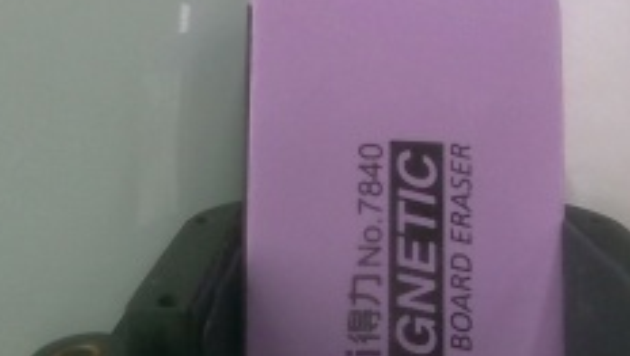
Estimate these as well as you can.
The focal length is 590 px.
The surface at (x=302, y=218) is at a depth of 7.8 centimeters.
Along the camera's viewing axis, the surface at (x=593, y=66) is 20.6 centimeters out.
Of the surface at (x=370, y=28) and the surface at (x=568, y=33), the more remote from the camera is the surface at (x=568, y=33).
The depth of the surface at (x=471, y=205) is 8.1 centimeters.
